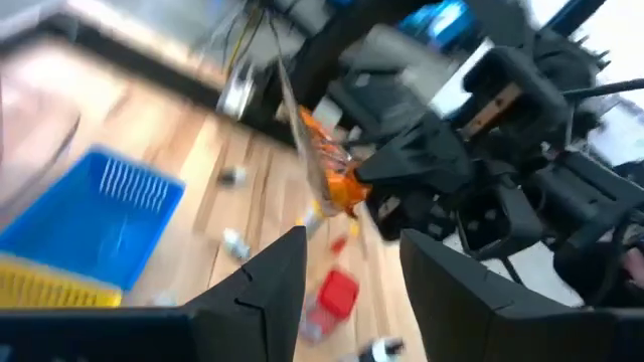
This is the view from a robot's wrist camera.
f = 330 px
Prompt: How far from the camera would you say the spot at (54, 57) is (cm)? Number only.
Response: 50.4

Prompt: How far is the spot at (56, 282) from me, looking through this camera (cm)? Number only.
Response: 27.7

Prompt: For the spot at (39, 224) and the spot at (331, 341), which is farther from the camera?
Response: spot at (331, 341)

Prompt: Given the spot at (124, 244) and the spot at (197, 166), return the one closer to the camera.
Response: spot at (124, 244)

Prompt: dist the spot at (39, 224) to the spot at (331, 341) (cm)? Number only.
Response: 36.4

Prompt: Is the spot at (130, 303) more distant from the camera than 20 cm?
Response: yes

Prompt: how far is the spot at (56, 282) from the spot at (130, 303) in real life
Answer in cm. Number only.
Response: 8.3

